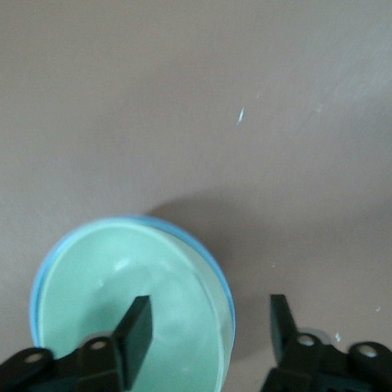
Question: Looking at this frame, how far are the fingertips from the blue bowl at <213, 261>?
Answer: ~6.1 cm.

